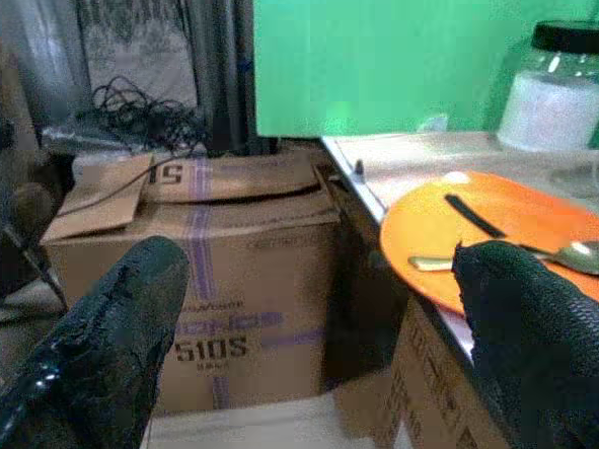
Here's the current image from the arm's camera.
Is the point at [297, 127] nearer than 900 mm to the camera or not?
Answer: Yes.
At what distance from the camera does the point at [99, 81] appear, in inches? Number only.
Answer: 53.2
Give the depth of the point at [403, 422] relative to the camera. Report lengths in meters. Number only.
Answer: 0.711
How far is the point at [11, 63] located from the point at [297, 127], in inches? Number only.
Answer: 38.2
